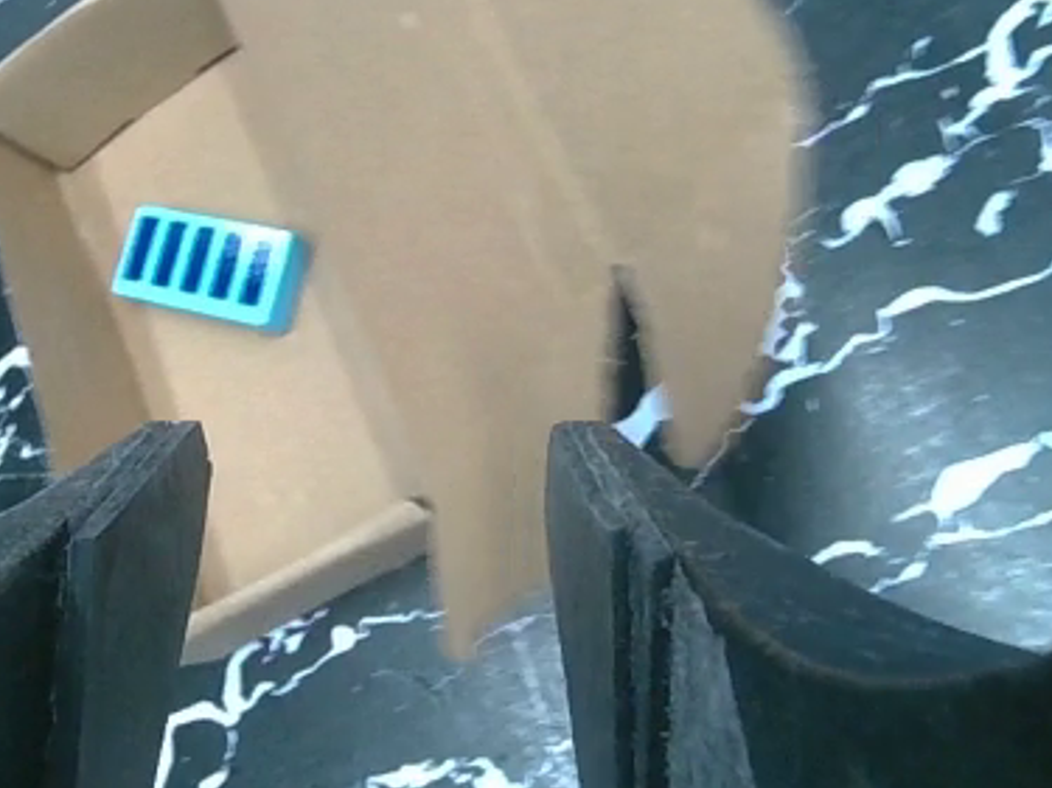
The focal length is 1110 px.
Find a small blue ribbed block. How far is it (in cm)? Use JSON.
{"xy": [192, 265], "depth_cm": 33.7}
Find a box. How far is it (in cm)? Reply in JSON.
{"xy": [455, 35], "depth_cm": 19.8}
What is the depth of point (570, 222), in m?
0.17
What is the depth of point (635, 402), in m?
0.29
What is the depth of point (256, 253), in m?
0.33
